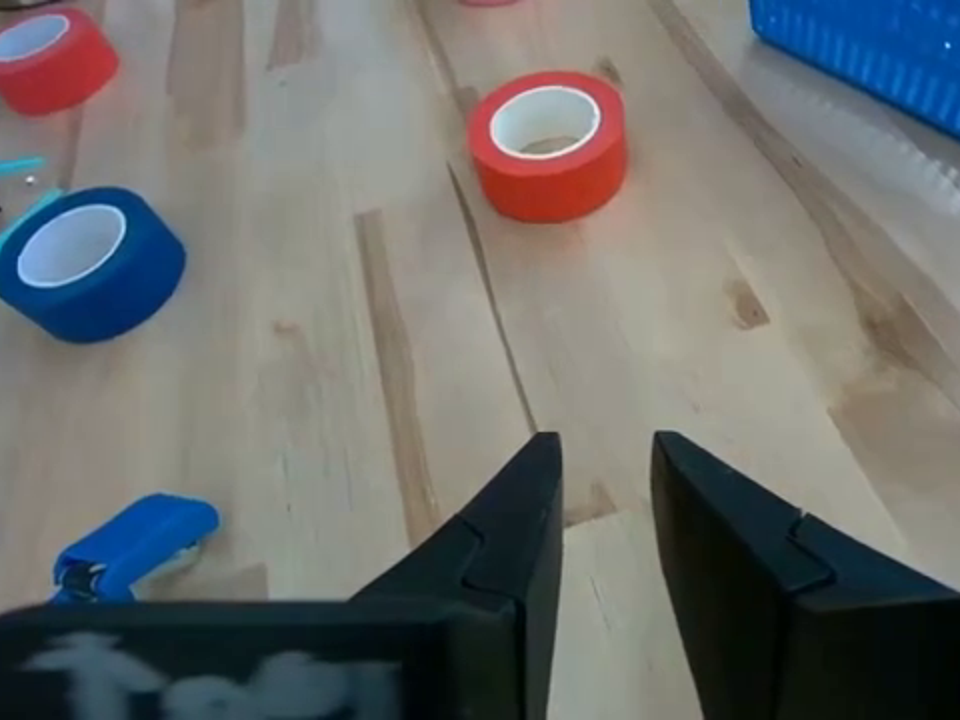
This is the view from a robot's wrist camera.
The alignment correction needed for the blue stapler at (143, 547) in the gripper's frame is five inches left and two inches down.
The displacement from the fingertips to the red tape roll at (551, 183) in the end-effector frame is one inch left, one inch up and six inches forward.
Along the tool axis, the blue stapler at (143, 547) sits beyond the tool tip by two inches.
